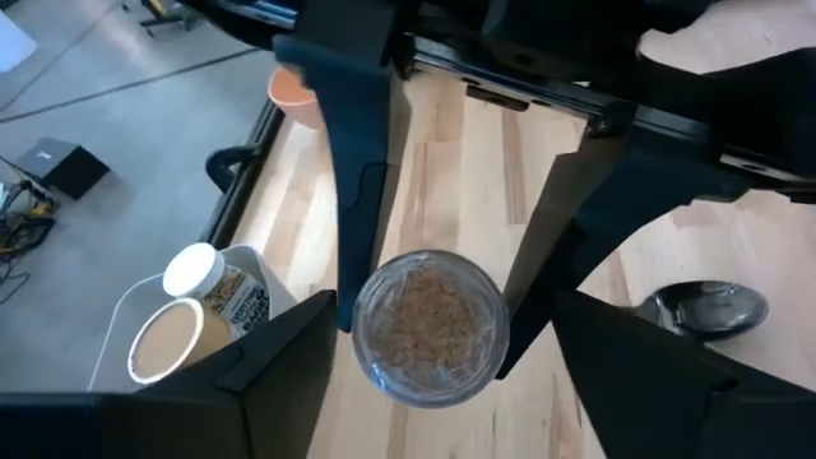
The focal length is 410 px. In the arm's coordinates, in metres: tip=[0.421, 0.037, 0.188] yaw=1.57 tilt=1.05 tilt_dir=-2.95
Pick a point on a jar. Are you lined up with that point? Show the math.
Jar: at (431, 320)
Where the gripper would land if lowered vertically: (449, 305)
Gap right in the image: about -0.003 m
Gap up in the image: about -0.007 m
Image right, in the arm's axes = (cos(yaw), sin(yaw)) = (cos(1.57), sin(1.57)) = (0.001, 1.000)
Image up, in the arm's axes = (-sin(yaw), cos(yaw)) = (-1.000, 0.001)
Move = gap right * image right + gap up * image up = -0.003 * (0.001, 1.000) + (-0.007) * (-1.000, 0.001) = (0.007, -0.003) m
New position = tip + move = (0.421, 0.037) + (0.007, -0.003) = (0.428, 0.034) m
Length of the move = sqrt(0.007^2 + (-0.003)^2) = 0.008 m
Lined up (within 0.02 m)? 0.008 < 0.02, so yes
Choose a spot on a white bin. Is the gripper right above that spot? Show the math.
White bin: at (145, 297)
Where the gripper would land if lowered vertically: (449, 305)
Gap right in the image: about -0.304 m
Gap up in the image: about 0.128 m
Image right, in the arm's axes = (cos(yaw), sin(yaw)) = (cos(1.57), sin(1.57)) = (0.001, 1.000)
Image up, in the arm's axes = (-sin(yaw), cos(yaw)) = (-1.000, 0.001)
Move = gap right * image right + gap up * image up = -0.304 * (0.001, 1.000) + 0.128 * (-1.000, 0.001) = (-0.128, -0.304) m
New position = tip + move = (0.421, 0.037) + (-0.128, -0.304) = (0.293, -0.267) m
Length of the move = sqrt((-0.128)^2 + (-0.304)^2) = 0.330 m
Lined up (within 0.02 m)? 0.330 >= 0.02, so no
